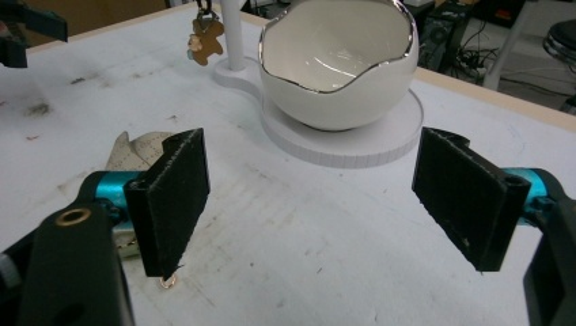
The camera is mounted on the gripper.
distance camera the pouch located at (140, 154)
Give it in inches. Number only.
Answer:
9.2
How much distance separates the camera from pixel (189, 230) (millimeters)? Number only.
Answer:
92
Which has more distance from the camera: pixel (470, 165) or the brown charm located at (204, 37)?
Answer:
brown charm located at (204, 37)
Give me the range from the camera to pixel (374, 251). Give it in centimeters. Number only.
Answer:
20.0
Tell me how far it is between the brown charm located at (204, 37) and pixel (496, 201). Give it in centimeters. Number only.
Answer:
34.0
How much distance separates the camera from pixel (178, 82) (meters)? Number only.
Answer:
0.369
